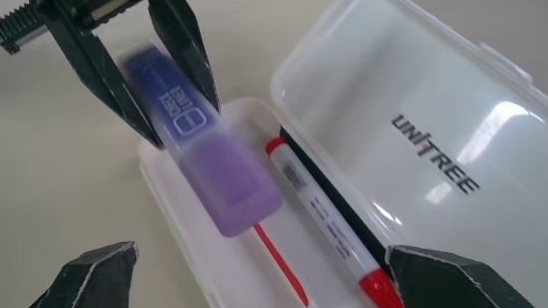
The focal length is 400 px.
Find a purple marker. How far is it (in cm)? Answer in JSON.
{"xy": [234, 187], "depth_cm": 14.6}
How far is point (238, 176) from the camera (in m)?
0.147
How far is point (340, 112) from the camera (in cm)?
23.3
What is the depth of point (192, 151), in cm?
15.4
